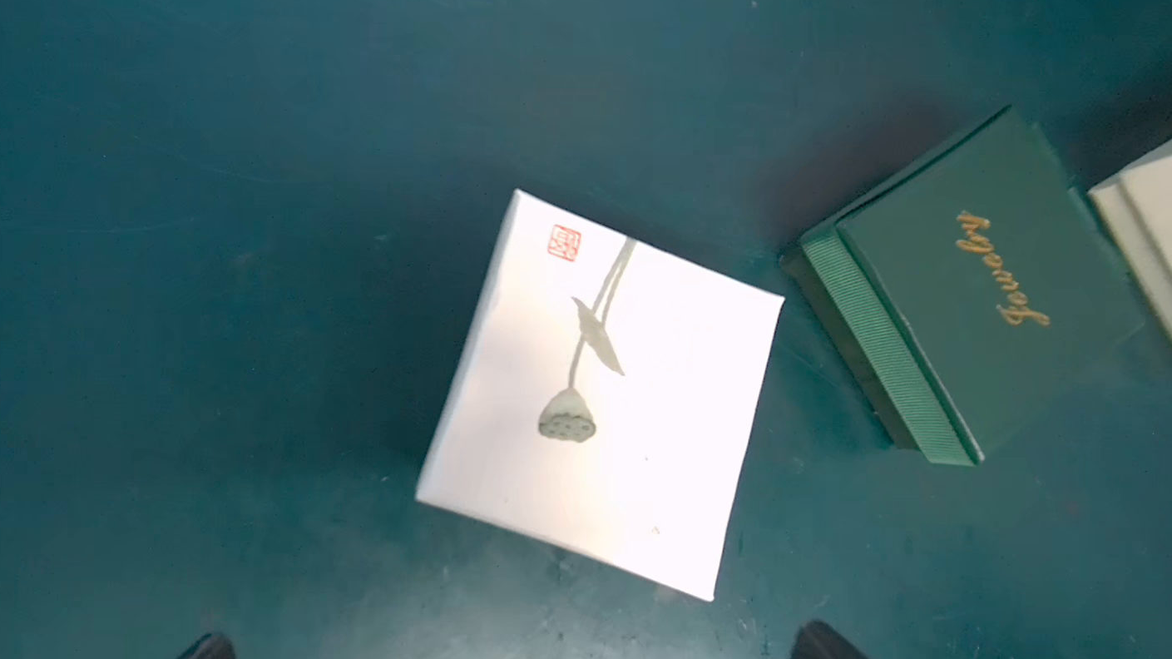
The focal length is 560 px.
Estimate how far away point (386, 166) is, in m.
0.195
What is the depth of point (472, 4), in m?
0.208
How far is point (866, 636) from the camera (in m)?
0.198
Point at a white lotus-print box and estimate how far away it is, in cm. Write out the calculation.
Location: (603, 396)
Edge pixels: (465, 344), (747, 442)
Size in pixels = sqrt((747 - 465)**2 + (442 - 344)**2) = 299 px
True size ~ 8.7 cm
Depth = focal length * true size / size in pixels = 560 * 8.7 / 299 = 16.3 cm
